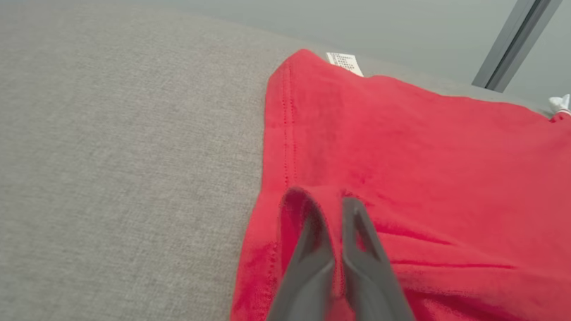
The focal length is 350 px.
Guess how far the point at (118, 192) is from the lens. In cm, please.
Its depth is about 16.3 cm.
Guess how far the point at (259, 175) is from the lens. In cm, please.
Its depth is about 18.0 cm.
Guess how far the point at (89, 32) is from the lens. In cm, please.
Its depth is about 27.8 cm.
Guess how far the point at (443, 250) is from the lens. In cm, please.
Its depth is about 14.1 cm.
